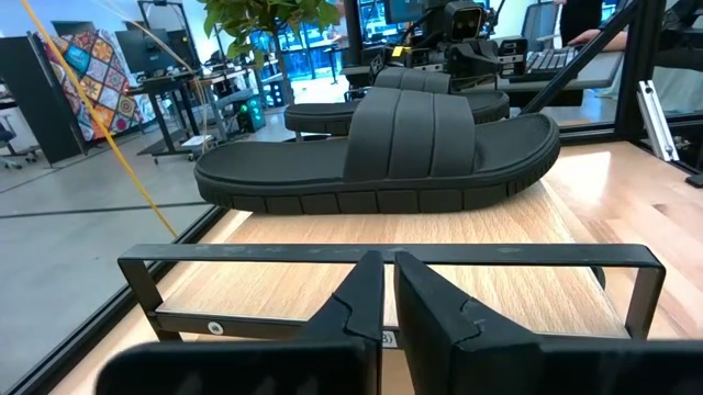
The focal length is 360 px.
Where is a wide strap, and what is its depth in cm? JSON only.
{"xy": [411, 131], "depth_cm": 21.5}
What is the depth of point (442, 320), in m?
0.066
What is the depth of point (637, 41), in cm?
57.3
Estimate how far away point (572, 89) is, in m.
0.836
